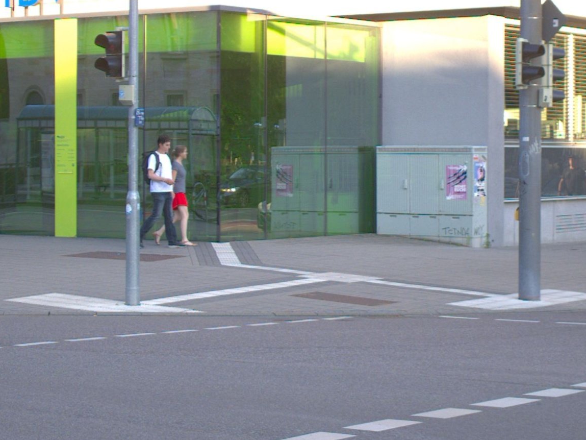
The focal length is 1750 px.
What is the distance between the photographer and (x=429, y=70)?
31.7m

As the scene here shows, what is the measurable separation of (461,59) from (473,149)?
70.5 inches

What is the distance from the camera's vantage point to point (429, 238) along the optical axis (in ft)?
101

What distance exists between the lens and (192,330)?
17.5 meters

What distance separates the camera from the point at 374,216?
32.0 m

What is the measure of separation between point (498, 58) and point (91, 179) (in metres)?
7.44

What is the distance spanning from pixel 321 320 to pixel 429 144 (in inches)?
487

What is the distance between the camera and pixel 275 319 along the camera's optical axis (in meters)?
19.0

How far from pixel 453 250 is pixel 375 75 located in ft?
18.3

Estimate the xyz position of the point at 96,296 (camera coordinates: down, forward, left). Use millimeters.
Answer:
(900, 20741, 2329)

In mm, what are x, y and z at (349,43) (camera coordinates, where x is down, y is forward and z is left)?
(-3287, 32778, -1054)

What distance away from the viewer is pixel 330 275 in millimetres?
23596

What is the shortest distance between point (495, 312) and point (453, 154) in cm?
1051

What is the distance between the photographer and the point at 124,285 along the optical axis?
21.8 meters

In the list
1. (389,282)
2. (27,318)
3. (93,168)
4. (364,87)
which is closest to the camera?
(27,318)

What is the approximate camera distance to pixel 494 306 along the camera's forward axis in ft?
68.9

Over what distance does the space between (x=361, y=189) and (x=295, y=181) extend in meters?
1.41

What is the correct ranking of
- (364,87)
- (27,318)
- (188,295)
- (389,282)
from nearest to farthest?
(27,318) → (188,295) → (389,282) → (364,87)

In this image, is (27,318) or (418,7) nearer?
(27,318)

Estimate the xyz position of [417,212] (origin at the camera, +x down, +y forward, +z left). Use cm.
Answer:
(-14, 3126, -223)

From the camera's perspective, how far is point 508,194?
1215 inches

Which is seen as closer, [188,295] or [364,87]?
[188,295]

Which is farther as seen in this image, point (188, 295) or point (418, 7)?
point (418, 7)
